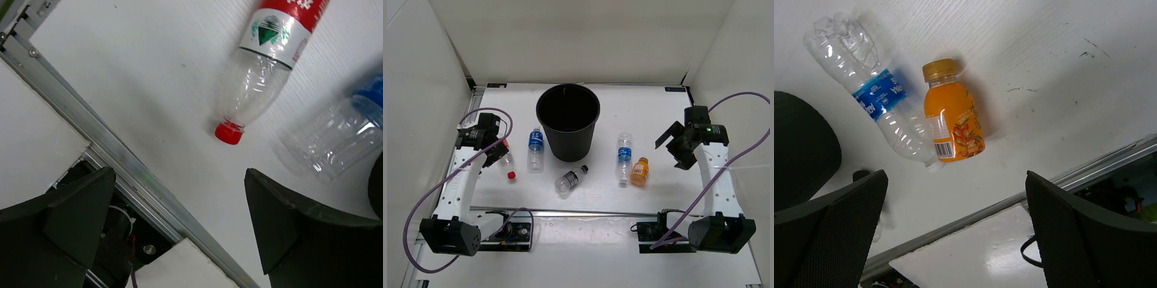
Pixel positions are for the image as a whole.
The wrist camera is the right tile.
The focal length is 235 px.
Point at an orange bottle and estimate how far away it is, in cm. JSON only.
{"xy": [952, 123], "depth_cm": 26.4}
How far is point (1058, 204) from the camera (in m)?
0.095
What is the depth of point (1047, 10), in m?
0.242
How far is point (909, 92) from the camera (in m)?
0.331
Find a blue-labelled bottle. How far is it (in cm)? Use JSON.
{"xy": [875, 96], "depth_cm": 28.0}
